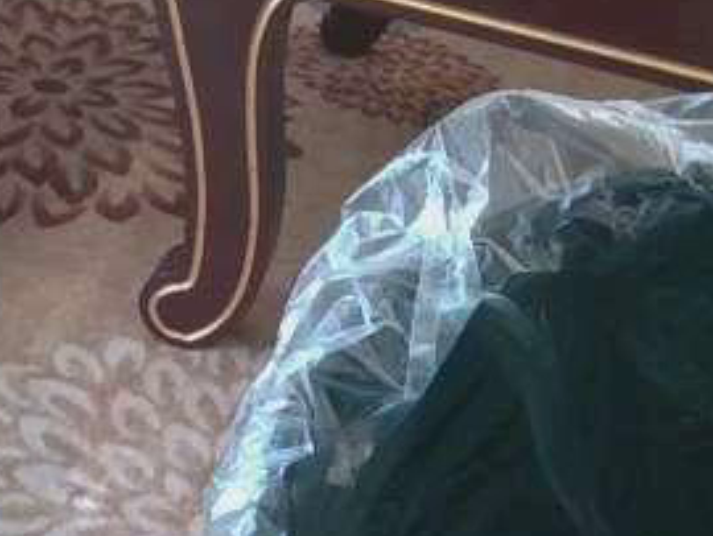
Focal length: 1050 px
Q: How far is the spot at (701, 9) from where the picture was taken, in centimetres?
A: About 66.7 centimeters.
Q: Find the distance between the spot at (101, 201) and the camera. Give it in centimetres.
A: About 104.6 centimeters.
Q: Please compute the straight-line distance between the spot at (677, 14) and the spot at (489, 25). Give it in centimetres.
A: About 10.8 centimeters.
